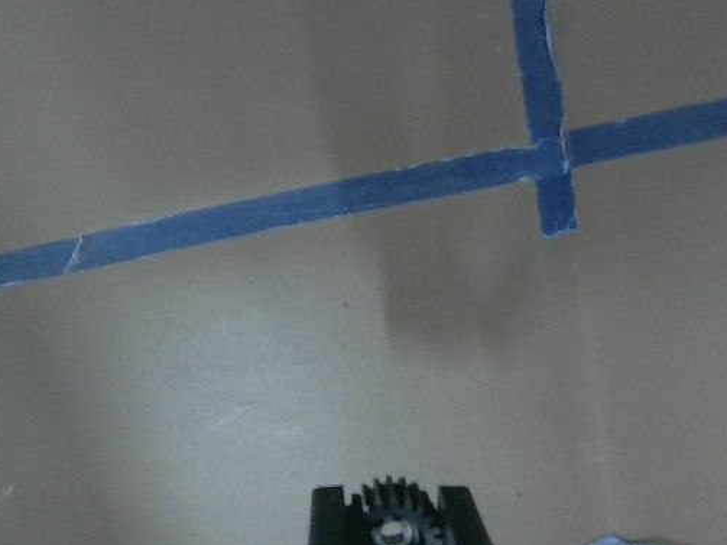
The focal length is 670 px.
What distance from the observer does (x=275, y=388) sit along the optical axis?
20.4cm

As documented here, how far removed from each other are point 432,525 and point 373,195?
88mm

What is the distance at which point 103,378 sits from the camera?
206mm

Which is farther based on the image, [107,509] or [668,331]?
[107,509]

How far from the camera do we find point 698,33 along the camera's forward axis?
0.17 m

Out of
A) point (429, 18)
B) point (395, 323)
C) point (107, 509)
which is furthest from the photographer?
point (107, 509)

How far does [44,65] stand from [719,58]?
179 millimetres

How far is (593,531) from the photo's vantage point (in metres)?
0.21

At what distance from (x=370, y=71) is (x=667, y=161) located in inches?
3.26

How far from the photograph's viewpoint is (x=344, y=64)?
0.585ft

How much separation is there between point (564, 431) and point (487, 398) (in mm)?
26

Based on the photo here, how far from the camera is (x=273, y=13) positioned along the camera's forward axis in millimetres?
176

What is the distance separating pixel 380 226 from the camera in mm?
190

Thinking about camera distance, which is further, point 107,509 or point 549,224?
point 107,509

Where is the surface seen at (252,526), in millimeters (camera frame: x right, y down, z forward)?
(-37, 84, 218)

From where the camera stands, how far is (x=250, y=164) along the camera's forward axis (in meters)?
0.19

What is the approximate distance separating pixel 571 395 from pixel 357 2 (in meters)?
0.13

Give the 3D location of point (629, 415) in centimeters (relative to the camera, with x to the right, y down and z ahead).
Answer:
(7.9, 4.3, 20.1)

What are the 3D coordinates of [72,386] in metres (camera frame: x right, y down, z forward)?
(-0.092, 0.036, 0.208)

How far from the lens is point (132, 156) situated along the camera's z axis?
18.8 cm

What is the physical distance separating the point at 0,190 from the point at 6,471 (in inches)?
3.73

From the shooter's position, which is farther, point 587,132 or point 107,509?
point 107,509

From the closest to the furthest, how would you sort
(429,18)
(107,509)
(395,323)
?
(429,18)
(395,323)
(107,509)
